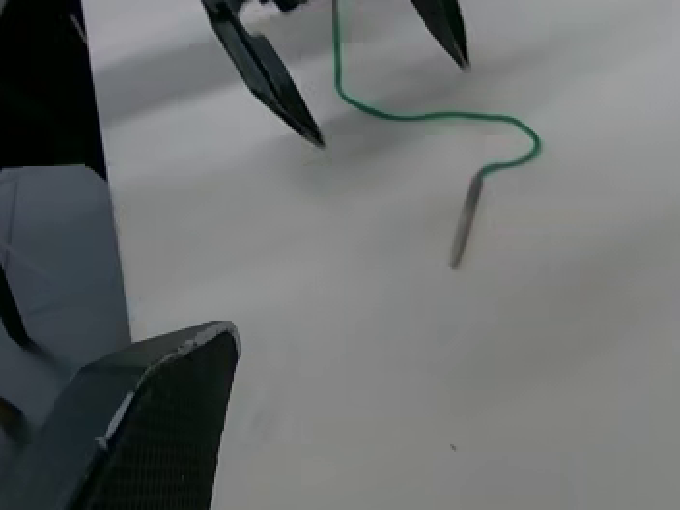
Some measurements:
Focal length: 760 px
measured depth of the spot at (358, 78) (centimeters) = 45.5
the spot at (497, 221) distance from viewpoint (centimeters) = 35.1
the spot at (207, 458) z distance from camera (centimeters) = 9.0
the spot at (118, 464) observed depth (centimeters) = 6.7
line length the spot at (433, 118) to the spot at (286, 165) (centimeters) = 8.4
